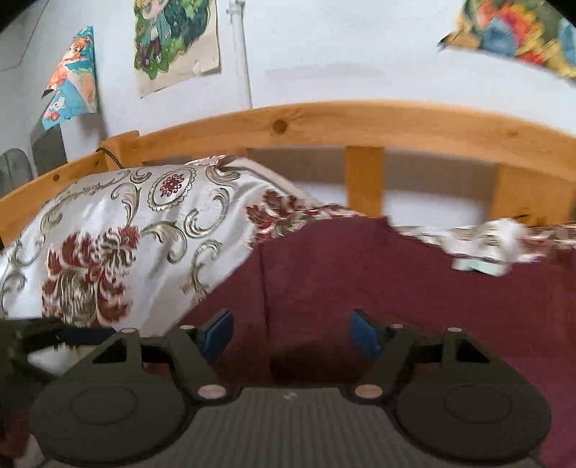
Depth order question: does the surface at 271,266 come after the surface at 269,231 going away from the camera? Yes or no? No.
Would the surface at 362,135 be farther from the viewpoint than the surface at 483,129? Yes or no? Yes.
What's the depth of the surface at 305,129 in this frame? 12.1 inches.
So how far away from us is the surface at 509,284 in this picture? 6.6 inches.
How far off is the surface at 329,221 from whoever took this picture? 11.6 inches.
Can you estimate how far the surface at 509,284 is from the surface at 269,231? 10.4 inches.
